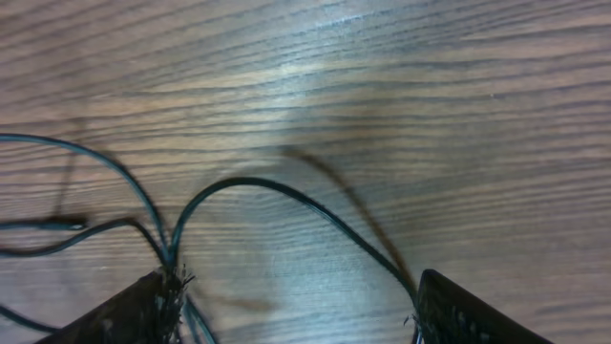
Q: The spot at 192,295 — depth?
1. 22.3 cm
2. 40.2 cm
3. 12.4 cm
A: 1
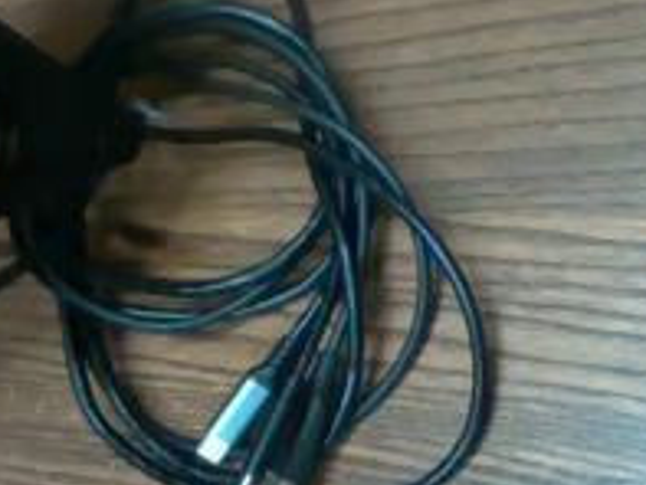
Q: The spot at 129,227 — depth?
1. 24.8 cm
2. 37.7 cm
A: 2
